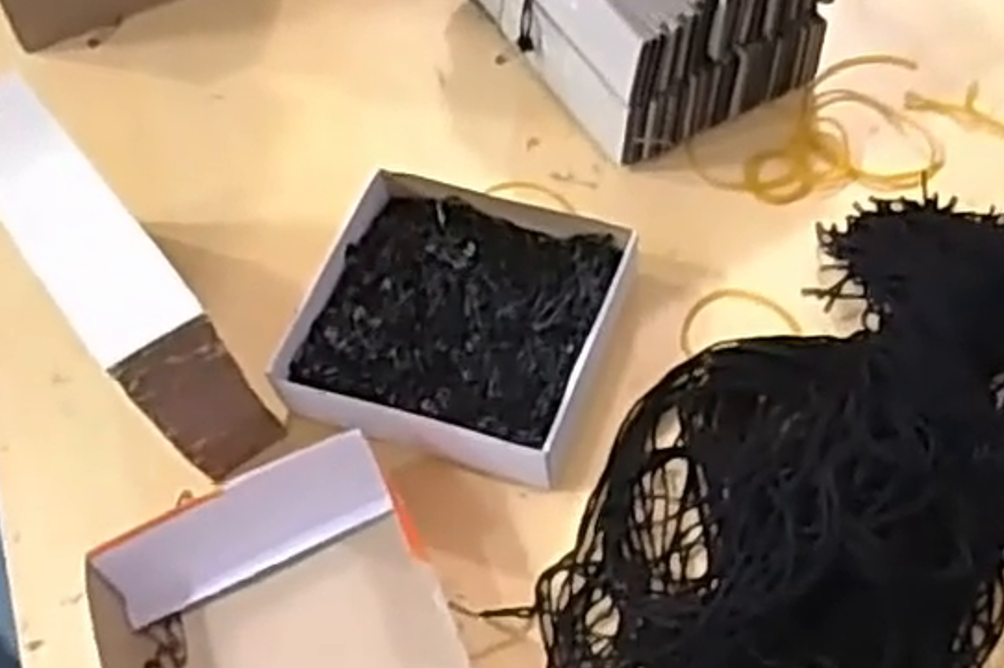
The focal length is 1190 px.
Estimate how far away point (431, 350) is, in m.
0.419
